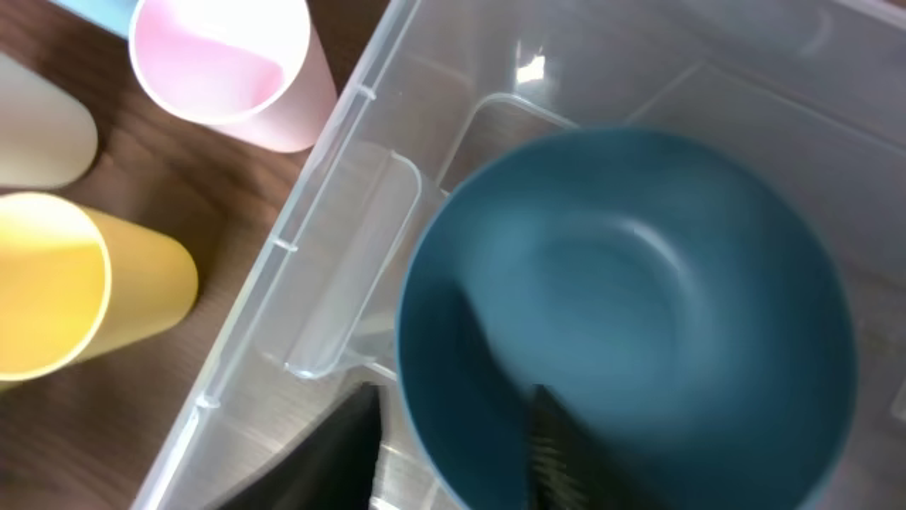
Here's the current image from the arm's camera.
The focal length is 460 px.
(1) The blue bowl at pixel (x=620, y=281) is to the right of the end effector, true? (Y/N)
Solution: Y
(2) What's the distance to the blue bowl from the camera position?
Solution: 22cm
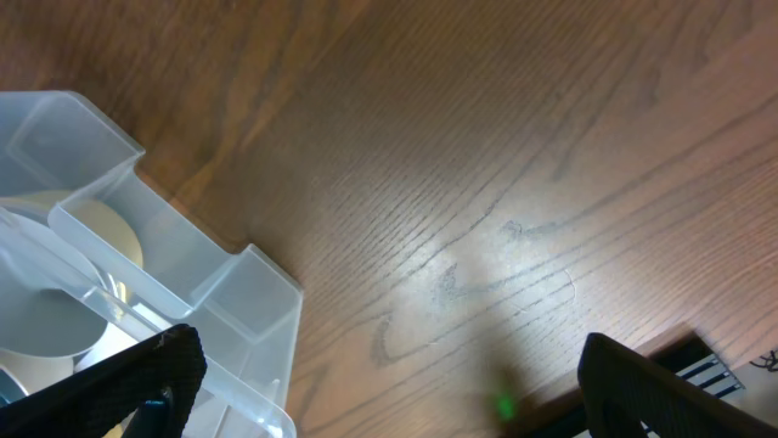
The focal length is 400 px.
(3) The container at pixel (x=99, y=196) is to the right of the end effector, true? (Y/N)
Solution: N
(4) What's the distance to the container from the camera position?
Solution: 30cm
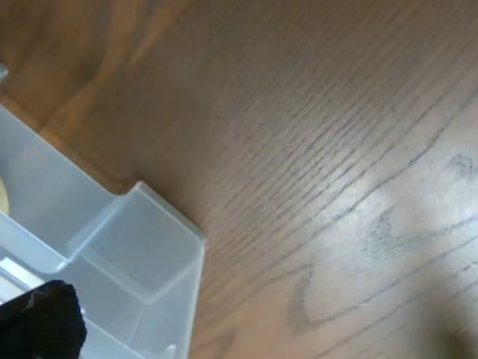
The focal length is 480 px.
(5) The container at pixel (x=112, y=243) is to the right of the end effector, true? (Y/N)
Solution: N
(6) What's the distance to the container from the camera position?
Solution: 34cm
